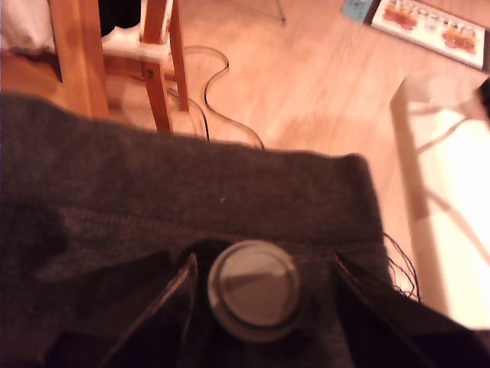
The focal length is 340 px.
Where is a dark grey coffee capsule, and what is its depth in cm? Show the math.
Pixel: (254, 290)
Edges: (254, 240), (254, 342)
Span in pixels = 342 - 240 = 102 px
Actual span ≈ 3.5 cm
Distance = focal length · actual span / span in pixels = 340 · 3.5 / 102 = 11.7 cm
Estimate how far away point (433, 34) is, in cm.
173.0
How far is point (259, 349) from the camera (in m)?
0.143
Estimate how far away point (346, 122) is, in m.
1.311
